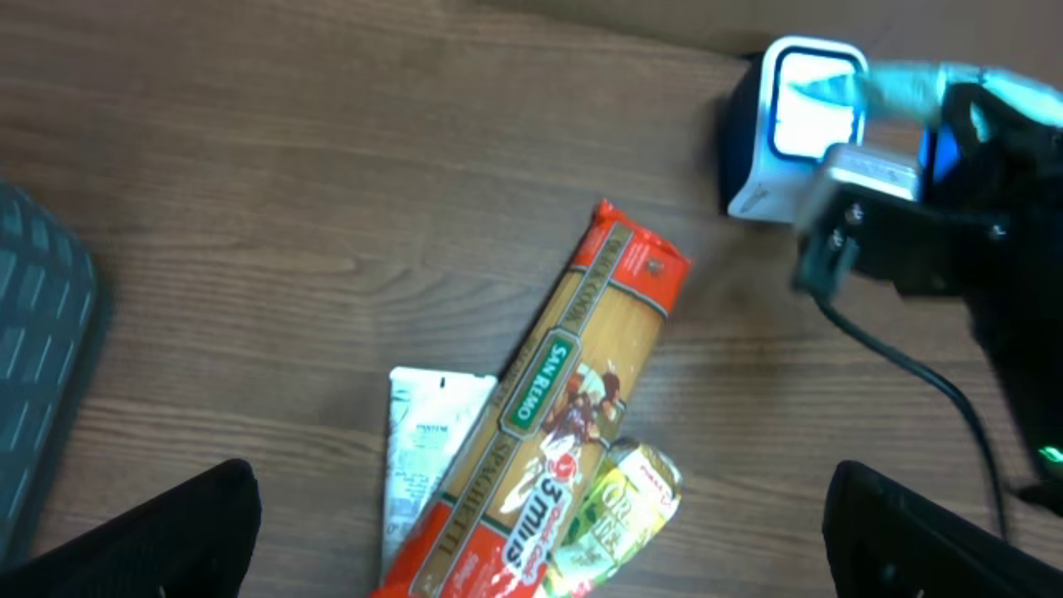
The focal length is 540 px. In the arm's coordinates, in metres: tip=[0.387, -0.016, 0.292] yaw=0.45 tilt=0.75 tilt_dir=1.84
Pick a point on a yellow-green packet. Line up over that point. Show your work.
Yellow-green packet: pixel (628, 505)
Where the gripper would land: (467, 464)
Gap right in the picture ≈ 0.102 m
Gap up in the picture ≈ -0.025 m
Picture right, in the arm's axes = (cos(yaw), sin(yaw)) = (cos(0.45), sin(0.45)) = (0.900, 0.435)
Picture up, in the arm's axes = (-sin(yaw), cos(yaw)) = (-0.435, 0.900)
Move = gap right * picture right + gap up * picture up = 0.102 * (0.900, 0.435) + (-0.025) * (-0.435, 0.900) = (0.103, 0.022) m
Target = tip + move = (0.387, -0.016) + (0.103, 0.022) = (0.490, 0.006) m
Length of the move = sqrt(0.103^2 + 0.022^2) = 0.105 m
Lined up to begin with (within 0.02 m)? 0.105 >= 0.02, so no
